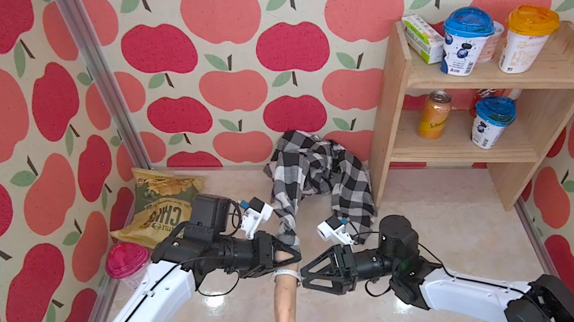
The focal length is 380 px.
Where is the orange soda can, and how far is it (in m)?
(434, 117), 0.942 m
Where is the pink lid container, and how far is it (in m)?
(123, 259), 0.907 m
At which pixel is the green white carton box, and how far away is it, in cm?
(424, 39), 83.4 cm
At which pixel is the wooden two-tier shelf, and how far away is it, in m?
(485, 115), 0.918 m
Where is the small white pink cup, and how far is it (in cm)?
(486, 52), 83.4 cm
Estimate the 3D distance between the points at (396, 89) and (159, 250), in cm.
57.1
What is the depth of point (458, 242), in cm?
107.0
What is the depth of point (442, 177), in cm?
123.3
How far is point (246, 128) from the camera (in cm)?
116.6
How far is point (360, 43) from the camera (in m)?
0.961
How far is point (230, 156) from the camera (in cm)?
123.9
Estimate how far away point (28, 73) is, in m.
0.740
